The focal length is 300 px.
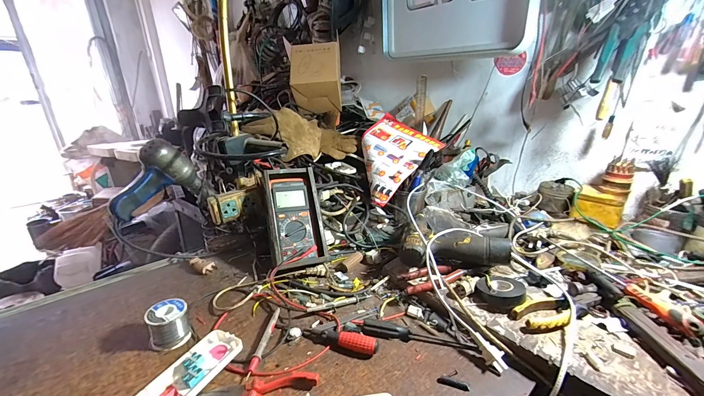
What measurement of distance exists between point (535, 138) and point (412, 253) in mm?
615

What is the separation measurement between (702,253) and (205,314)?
0.961 m

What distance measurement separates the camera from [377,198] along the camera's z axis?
29.16 inches

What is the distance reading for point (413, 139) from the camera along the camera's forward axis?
858mm

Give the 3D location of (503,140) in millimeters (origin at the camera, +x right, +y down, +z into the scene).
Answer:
(482, -182, 955)

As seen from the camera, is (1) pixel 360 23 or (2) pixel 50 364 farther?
(1) pixel 360 23

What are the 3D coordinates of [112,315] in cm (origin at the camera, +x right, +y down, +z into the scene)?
(-38.5, 18.8, 48.2)

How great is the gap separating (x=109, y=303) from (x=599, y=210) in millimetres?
1064

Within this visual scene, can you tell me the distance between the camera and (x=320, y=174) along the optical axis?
79.8cm

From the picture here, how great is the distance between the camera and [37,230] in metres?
2.048

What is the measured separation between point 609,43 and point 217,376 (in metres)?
1.007

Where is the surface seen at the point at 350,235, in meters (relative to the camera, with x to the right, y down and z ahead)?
(-0.003, 0.088, 0.715)

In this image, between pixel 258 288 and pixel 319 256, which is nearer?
pixel 258 288

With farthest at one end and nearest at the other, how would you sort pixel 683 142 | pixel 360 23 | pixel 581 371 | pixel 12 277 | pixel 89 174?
1. pixel 89 174
2. pixel 12 277
3. pixel 360 23
4. pixel 683 142
5. pixel 581 371

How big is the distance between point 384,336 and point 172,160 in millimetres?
482

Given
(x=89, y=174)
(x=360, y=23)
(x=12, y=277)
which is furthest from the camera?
(x=89, y=174)

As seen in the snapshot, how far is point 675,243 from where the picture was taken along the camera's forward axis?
0.638m

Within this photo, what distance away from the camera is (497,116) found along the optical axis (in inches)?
37.94

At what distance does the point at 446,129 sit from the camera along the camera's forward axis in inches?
42.19

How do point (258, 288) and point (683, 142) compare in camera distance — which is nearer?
point (258, 288)

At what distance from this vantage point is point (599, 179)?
0.802m

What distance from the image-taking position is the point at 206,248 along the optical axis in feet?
2.209

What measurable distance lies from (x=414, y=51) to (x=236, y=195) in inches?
30.50
